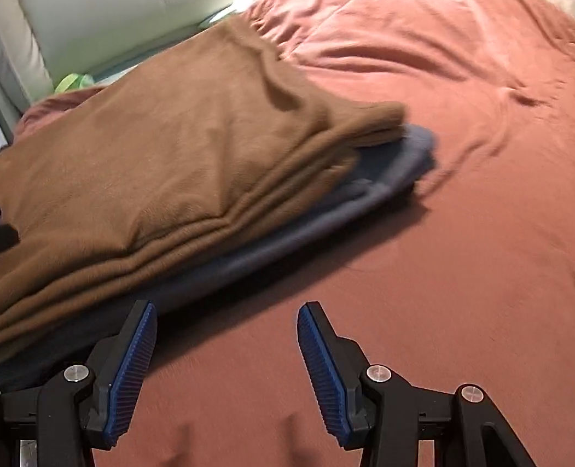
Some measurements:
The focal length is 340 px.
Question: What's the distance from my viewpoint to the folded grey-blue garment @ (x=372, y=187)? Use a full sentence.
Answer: The depth of the folded grey-blue garment @ (x=372, y=187) is 8.2 in.

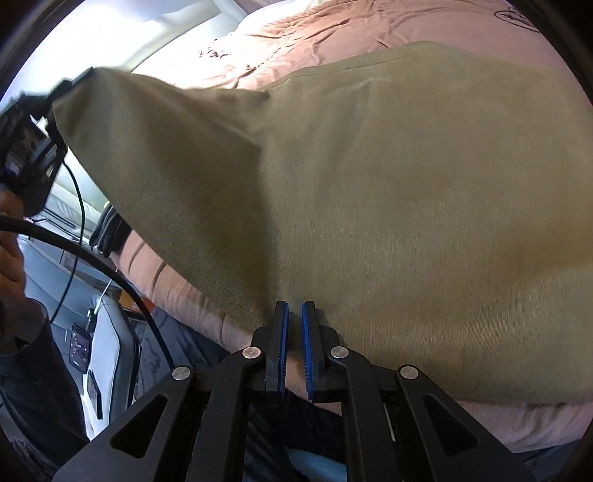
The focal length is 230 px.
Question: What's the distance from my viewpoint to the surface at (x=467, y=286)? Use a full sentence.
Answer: The depth of the surface at (x=467, y=286) is 3.5 in.

